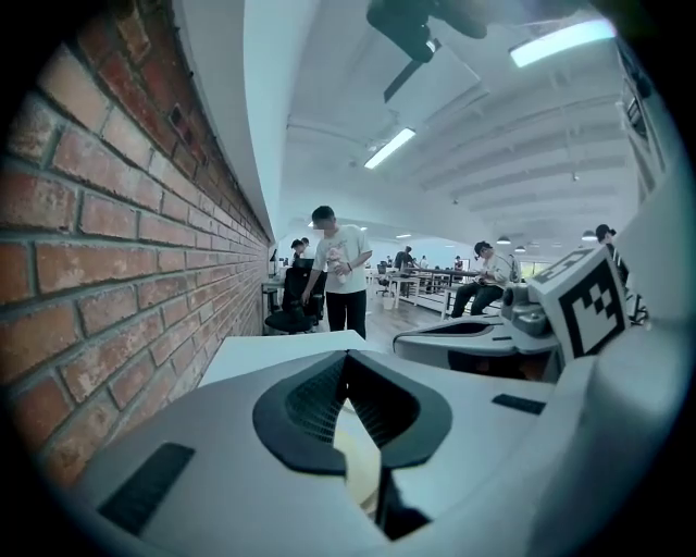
the spot at (x=429, y=306) range from camera = 3.66 m
the spot at (x=429, y=306) distance from the spot at (x=317, y=125) = 4.06 m
the spot at (x=327, y=192) range from camera = 3.07 m
depth of the spot at (x=317, y=125) = 1.62 m
depth to the spot at (x=381, y=218) = 3.60 m
farther target (the spot at (x=451, y=299), the spot at (x=244, y=158)) = the spot at (x=451, y=299)
